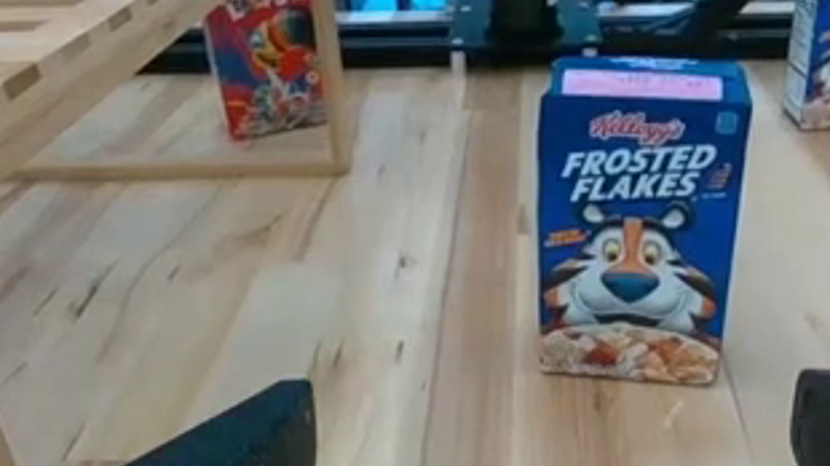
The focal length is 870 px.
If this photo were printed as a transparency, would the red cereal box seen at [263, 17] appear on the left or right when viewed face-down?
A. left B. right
B
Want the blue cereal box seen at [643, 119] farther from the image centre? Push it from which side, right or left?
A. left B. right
A
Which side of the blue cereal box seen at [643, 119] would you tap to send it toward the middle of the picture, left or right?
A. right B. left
A
